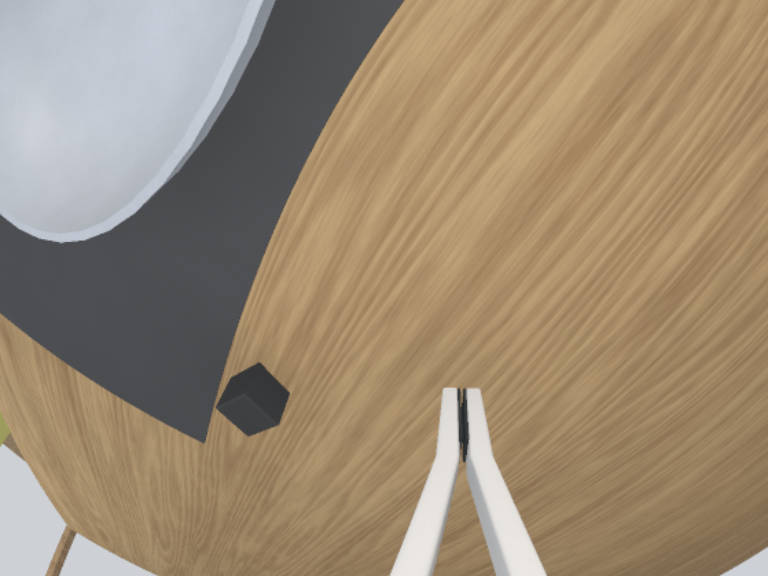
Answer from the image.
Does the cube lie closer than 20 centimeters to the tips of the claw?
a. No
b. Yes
b. Yes
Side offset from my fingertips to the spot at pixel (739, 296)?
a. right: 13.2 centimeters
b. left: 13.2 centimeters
a. right: 13.2 centimeters
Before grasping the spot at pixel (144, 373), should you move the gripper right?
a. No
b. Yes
a. No
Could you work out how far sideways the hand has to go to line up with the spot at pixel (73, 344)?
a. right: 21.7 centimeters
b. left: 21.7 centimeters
b. left: 21.7 centimeters
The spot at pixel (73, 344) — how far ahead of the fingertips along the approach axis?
1.4 centimeters
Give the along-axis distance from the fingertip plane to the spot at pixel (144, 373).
1.6 centimeters
